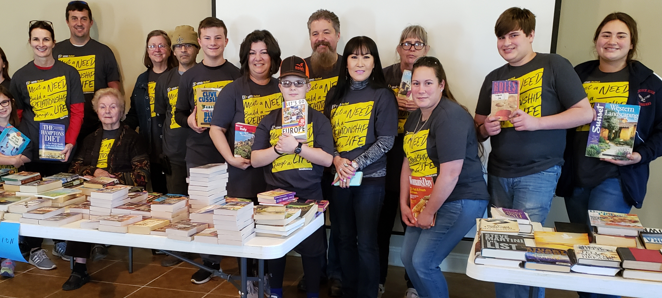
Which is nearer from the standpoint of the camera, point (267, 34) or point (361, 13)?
point (267, 34)

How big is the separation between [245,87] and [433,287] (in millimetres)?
1475

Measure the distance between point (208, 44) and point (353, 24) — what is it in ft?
3.49

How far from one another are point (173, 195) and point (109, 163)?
3.98ft

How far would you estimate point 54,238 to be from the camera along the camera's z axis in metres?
2.07

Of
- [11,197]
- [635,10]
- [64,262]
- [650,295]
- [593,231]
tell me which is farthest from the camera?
[64,262]

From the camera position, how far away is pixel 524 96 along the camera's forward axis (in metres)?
2.33

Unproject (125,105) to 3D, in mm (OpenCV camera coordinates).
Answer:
(-1689, -357, 3882)

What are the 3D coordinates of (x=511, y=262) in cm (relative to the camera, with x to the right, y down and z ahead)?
(60, 38, 157)

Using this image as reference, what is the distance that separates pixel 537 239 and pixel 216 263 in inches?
91.4

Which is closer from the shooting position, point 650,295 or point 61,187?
point 650,295

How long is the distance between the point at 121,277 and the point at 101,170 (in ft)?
2.53

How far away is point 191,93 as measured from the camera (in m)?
3.02

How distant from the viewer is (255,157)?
8.00 ft

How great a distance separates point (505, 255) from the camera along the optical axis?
1.57 metres

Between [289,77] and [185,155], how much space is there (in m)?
1.32

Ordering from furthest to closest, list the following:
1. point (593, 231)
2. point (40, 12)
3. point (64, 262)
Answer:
point (40, 12) → point (64, 262) → point (593, 231)

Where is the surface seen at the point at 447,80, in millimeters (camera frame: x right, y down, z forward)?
(812, -478, 3294)

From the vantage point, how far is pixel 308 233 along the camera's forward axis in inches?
82.6

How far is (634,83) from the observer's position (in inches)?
92.1

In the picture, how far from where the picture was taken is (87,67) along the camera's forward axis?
391cm

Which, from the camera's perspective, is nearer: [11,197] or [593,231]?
[593,231]

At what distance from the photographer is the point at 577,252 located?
1.58m
